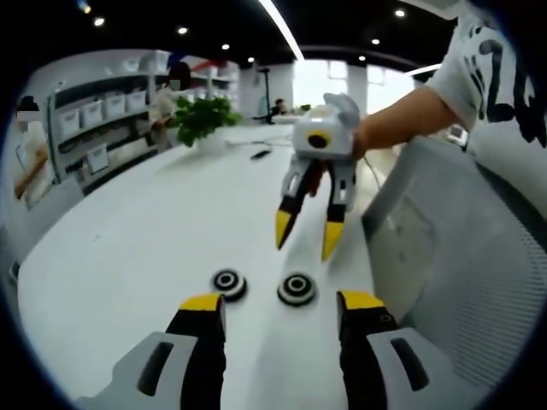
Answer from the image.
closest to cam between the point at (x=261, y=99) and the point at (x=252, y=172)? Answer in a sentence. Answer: Of the point at (x=252, y=172) and the point at (x=261, y=99), the one nearer the lens is the point at (x=252, y=172).
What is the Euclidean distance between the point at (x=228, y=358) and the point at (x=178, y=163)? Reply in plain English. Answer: Straight-line distance, the point at (x=228, y=358) to the point at (x=178, y=163): 83.0 cm.
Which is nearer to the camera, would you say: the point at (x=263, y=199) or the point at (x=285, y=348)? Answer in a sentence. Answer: For the point at (x=263, y=199) versus the point at (x=285, y=348), closer to the camera is the point at (x=285, y=348).
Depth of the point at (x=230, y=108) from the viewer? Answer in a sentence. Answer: Looking through the camera, the point at (x=230, y=108) is about 73.2 cm away.
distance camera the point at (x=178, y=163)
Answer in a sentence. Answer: The camera is separated from the point at (x=178, y=163) by 74.6 cm.
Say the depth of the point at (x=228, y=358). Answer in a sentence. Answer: Relative to the camera, the point at (x=228, y=358) sits at a depth of 13.1 cm.
